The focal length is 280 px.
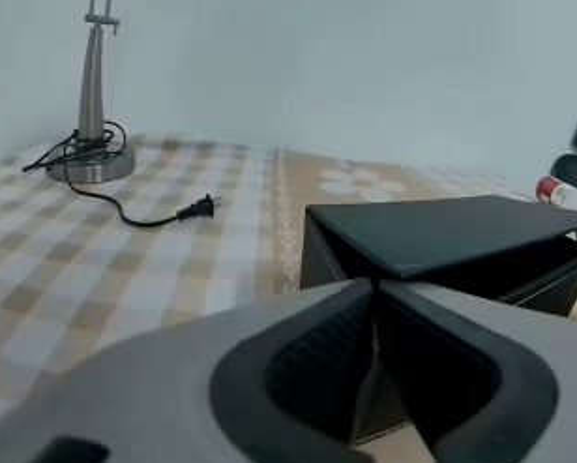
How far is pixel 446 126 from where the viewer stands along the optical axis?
66.9 cm

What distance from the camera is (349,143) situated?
674mm

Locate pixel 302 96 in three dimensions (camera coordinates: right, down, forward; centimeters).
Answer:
(2.2, -30.8, 60.9)

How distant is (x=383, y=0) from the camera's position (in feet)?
1.62

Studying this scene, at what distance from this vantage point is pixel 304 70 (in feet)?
1.90

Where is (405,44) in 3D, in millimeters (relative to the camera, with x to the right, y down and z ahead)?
(276, -459, 550)

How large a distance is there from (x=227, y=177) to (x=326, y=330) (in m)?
0.46

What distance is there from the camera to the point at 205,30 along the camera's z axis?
1.725ft

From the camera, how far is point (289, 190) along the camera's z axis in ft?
1.59

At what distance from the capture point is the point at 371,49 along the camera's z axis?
1.828 feet

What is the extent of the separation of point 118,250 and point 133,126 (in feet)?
1.46

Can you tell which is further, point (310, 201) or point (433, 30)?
point (433, 30)

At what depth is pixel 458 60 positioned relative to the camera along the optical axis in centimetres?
57.4

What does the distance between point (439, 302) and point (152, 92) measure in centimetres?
69.7

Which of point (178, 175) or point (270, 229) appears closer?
point (270, 229)

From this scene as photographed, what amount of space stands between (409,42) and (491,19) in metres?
0.31

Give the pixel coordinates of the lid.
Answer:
[476,225]

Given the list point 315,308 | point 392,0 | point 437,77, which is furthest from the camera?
point 437,77
